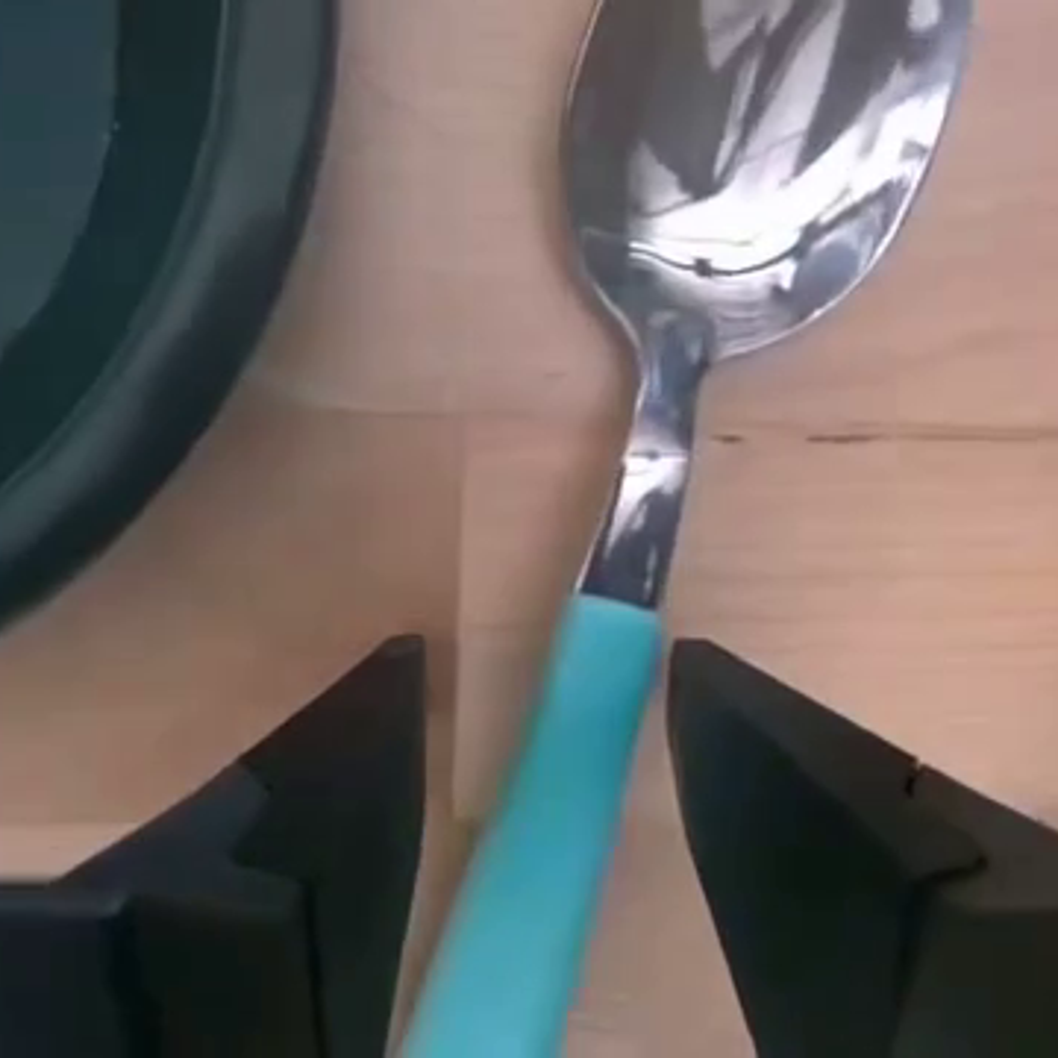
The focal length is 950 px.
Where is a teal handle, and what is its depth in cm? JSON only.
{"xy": [509, 956], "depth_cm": 10.1}
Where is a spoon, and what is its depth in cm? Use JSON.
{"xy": [756, 107], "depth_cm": 9.8}
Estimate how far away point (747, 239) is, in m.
0.100
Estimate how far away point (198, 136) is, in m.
0.078
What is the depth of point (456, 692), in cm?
10.7
